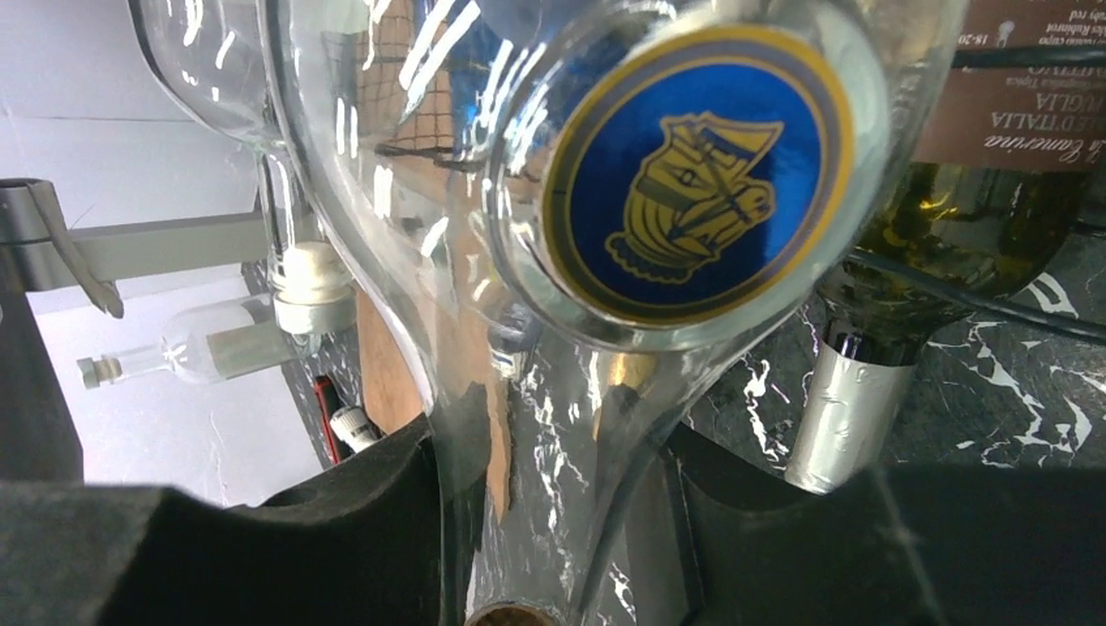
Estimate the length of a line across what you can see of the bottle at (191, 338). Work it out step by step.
Physical size ≈ 8.9 cm
Opposite edges: (183, 311), (205, 384)
Apparent size = √((205 − 183)² + (384 − 311)²) = 76 px
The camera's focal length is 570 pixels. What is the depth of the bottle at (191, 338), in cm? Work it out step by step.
Distance from the camera = focal length × physical size ÷ apparent size = 570 × 8.9 ÷ 76 = 66.8 cm
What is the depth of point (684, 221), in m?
0.067
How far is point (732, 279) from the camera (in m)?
0.073
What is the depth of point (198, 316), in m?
0.671
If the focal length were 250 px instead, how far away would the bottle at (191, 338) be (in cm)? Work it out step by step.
Distance from the camera = focal length × physical size ÷ apparent size = 250 × 8.9 ÷ 76 = 29.3 cm
